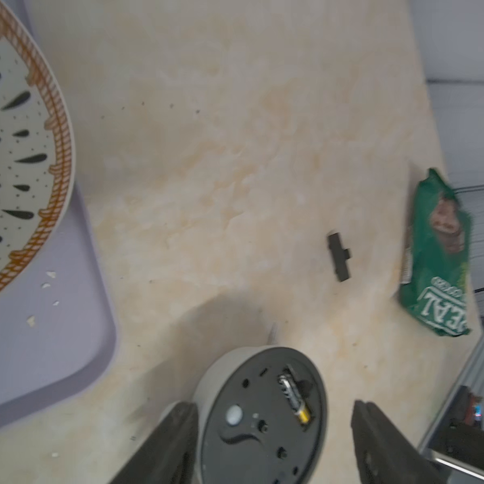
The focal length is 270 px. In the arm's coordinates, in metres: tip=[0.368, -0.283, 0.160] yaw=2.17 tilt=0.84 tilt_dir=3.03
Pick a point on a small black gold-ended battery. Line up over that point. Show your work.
Small black gold-ended battery: at (286, 380)
Spot straight below the gripper: (157, 343)
Error right in the picture ≈ 0.087 m
Error up in the picture ≈ -0.028 m
Picture right, in the arm's axes = (cos(yaw), sin(yaw)) = (cos(2.17), sin(2.17)) = (-0.564, 0.826)
Picture up, in the arm's axes = (-sin(yaw), cos(yaw)) = (-0.826, -0.564)
Move = error right × picture right + error up × picture up = 0.087 × (-0.564, 0.826) + (-0.028) × (-0.826, -0.564) = (-0.026, 0.088) m
Target = tip + move = (0.368, -0.283) + (-0.026, 0.088) = (0.342, -0.195) m
Distance to move = √((-0.026)² + 0.088²) = 0.092 m
Lined up already (within 0.02 m)? 0.092 ≥ 0.02, so no
